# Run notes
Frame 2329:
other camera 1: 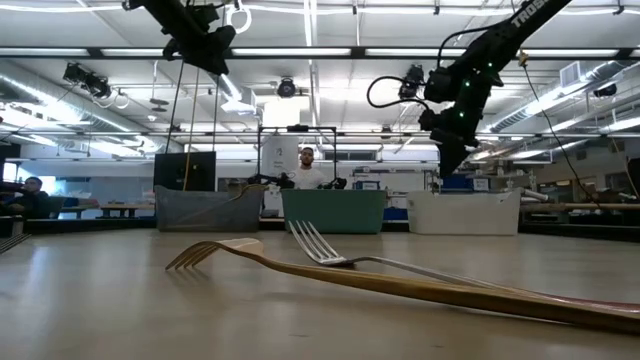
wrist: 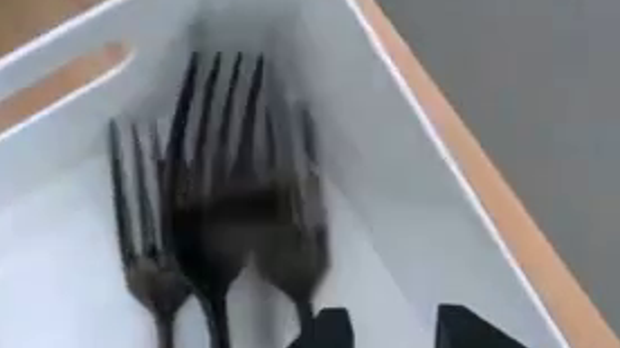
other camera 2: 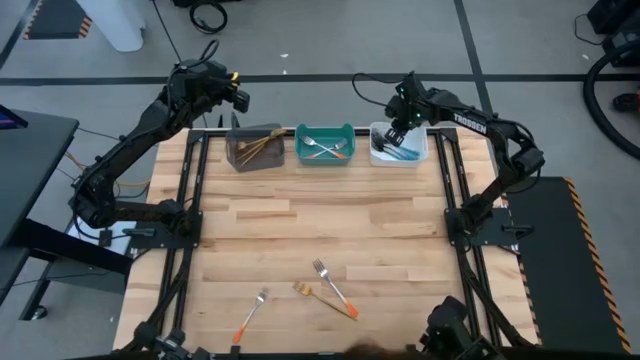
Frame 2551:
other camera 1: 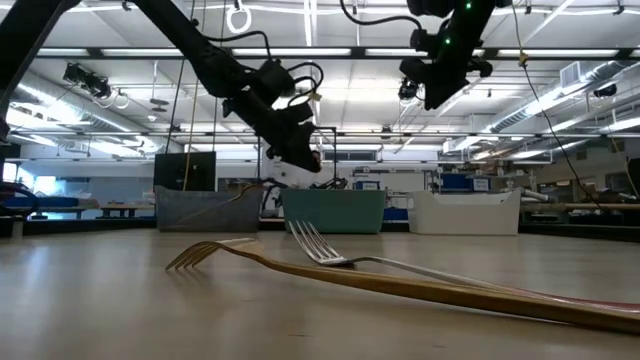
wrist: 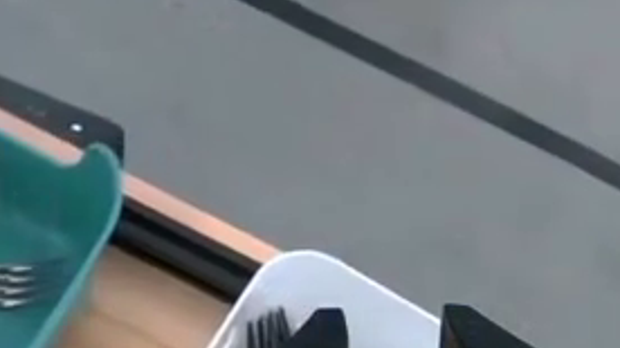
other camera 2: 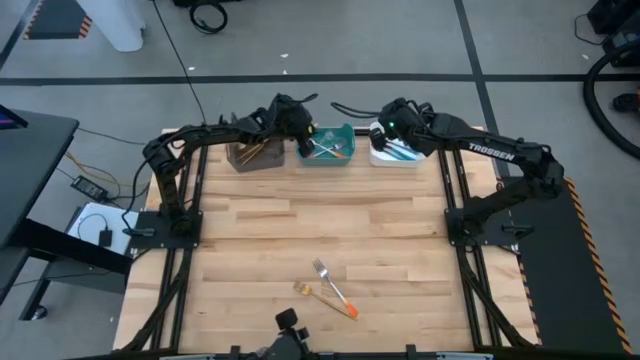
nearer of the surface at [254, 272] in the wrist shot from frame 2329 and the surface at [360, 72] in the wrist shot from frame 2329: the surface at [360, 72] in the wrist shot from frame 2329
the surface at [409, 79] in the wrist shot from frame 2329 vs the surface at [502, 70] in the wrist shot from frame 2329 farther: the surface at [502, 70] in the wrist shot from frame 2329
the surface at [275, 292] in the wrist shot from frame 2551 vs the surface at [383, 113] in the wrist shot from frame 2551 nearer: the surface at [275, 292] in the wrist shot from frame 2551
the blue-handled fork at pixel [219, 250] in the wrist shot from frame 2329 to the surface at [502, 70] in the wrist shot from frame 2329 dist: 101.5 centimetres
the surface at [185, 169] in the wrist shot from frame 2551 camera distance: 139.8 centimetres
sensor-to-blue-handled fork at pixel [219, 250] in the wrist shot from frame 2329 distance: 21.0 centimetres
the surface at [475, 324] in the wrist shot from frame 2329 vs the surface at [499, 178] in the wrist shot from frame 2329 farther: the surface at [499, 178] in the wrist shot from frame 2329
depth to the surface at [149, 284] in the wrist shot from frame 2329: 21.2 centimetres
